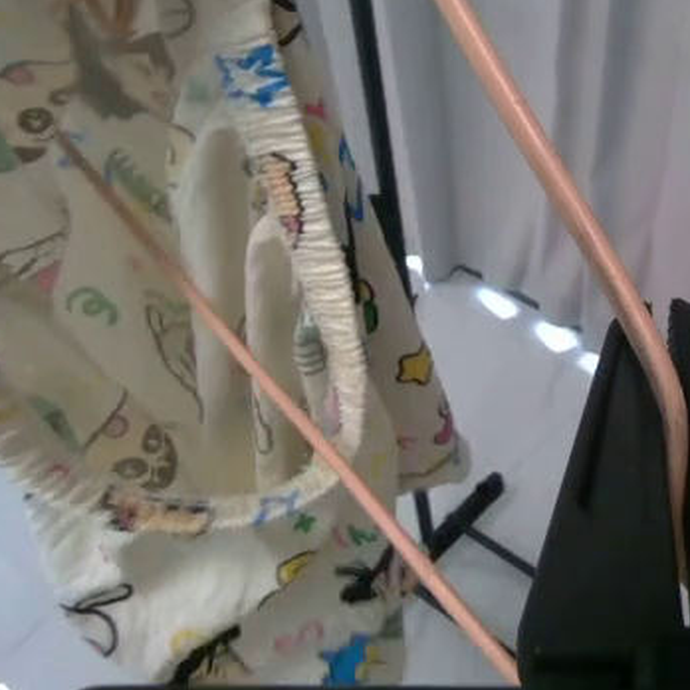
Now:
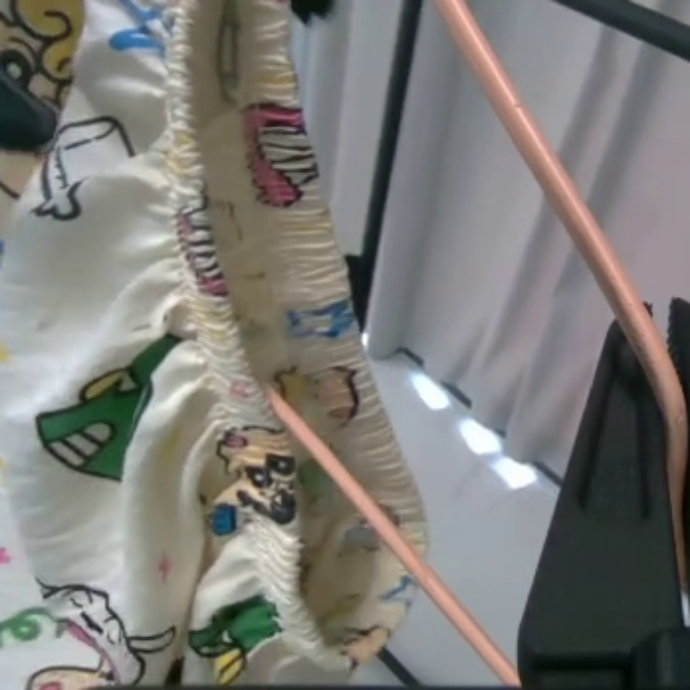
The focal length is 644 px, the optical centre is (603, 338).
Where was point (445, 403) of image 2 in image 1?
[513, 310]
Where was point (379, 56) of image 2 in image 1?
out of view
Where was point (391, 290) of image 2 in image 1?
[430, 212]
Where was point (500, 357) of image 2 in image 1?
[555, 254]
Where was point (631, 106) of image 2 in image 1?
out of view
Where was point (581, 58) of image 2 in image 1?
out of view
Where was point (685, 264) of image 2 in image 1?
out of view
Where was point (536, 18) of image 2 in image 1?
out of view
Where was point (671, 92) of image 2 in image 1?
out of view
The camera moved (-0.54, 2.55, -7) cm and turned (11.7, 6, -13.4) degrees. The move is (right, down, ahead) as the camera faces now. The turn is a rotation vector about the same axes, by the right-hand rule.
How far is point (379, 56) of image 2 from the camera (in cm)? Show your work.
Match in image 1: out of view, so can't triangulate
Depth ≈ 152.7 cm
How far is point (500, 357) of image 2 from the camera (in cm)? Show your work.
Match in image 1: (555, 254)
Lens distortion: small
Without the rotation = (555, 254) rotated by (-11.7, -6, 13.4) degrees = (493, 368)
Shift in y = 368 − 357 = 11 px
Pixels from centre = 368 − 338 = 30 px
Depth = (focal length × move down − pixels from centre × move ahead) / shift = (644 × 2.55 − 30 × (-7)) / 11 = (1642.2 − (-210)) / 11 = 1852.2 / 11 = 168.4 cm
